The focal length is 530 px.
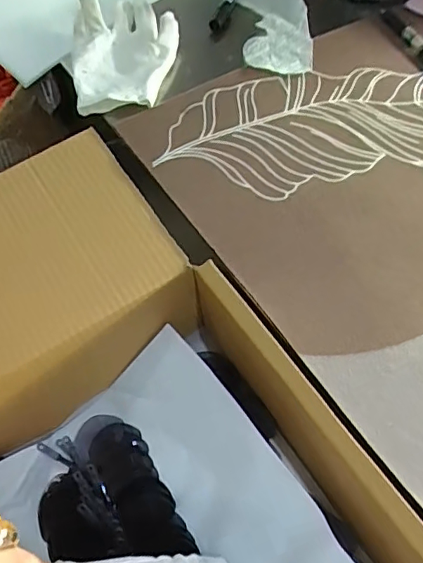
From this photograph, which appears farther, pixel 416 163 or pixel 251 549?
pixel 416 163

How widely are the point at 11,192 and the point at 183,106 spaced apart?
7.59 inches

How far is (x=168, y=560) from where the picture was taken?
0.380 m

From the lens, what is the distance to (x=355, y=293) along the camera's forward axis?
0.416 m

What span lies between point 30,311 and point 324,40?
44.0 centimetres

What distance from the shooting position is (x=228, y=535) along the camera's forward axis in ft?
1.365

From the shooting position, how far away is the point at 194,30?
0.615 m

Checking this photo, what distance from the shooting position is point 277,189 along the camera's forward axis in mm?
473

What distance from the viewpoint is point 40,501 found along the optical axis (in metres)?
0.437

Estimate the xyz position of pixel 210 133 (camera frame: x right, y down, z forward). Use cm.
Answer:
(-0.1, -14.1, 51.2)

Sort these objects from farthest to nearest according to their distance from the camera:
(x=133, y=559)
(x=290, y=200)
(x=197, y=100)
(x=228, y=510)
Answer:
1. (x=197, y=100)
2. (x=290, y=200)
3. (x=228, y=510)
4. (x=133, y=559)

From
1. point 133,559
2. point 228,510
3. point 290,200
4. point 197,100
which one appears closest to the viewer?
point 133,559

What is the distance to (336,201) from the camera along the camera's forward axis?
0.463 m

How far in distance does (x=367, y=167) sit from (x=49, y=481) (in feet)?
1.303

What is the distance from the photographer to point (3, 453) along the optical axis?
45.6 centimetres

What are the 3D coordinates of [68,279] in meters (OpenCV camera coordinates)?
(-0.113, -0.002, 0.415)

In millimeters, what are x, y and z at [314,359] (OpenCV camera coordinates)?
(74, 57, 385)

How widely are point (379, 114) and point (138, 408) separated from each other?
370mm

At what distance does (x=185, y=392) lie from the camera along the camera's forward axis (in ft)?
1.493

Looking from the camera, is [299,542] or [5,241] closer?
[299,542]

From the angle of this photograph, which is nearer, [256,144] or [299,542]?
[299,542]

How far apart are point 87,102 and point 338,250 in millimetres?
288

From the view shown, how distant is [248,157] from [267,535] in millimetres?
326
